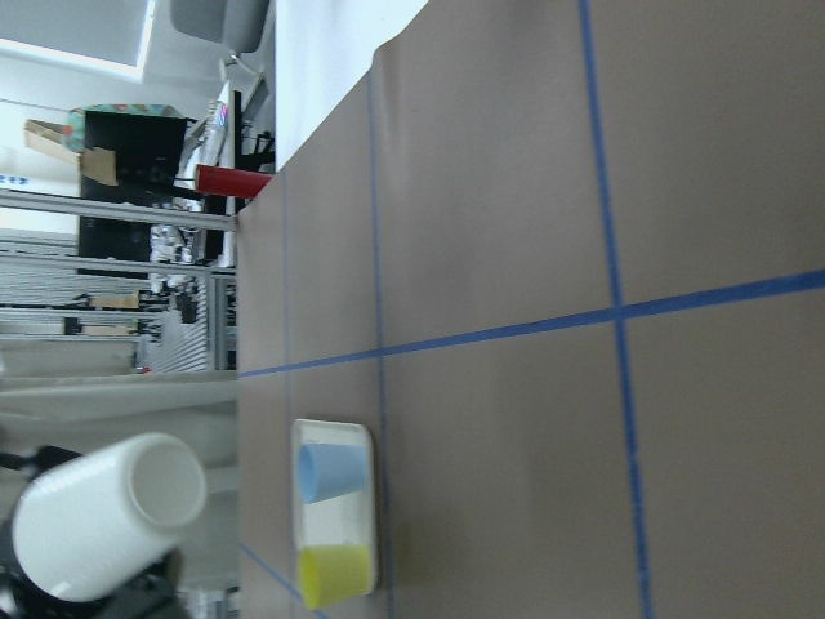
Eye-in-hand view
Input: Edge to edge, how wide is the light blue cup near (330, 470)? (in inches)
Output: Best guess: 2.6 in.
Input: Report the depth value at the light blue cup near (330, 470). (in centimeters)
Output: Close to 75.4 cm.
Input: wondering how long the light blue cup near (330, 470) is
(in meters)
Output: 0.094 m.
